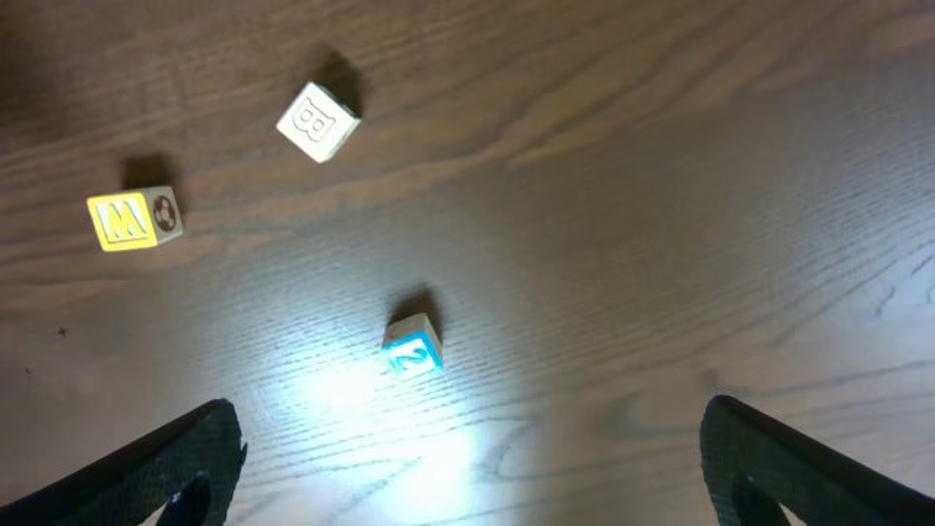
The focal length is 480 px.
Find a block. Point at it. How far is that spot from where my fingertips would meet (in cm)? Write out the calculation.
Where the fingertips would meet: at (462, 435), depth ~ 9.5 cm
Block: at (316, 123), depth ~ 24.8 cm
Forward = object depth - fingertip depth = 24.8 - 9.5 = 15.3 cm
Right of the fingertips ~ -7.7 cm
Down from the fingertips ~ -10.7 cm
Total distance = sqrt(forward**2 + right**2 + down**2) = sqrt(15.3**2 + (-7.7)**2 + (-10.7)**2) = 20.2 cm
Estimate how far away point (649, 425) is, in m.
0.347
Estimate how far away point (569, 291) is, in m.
0.315
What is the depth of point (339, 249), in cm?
29.7
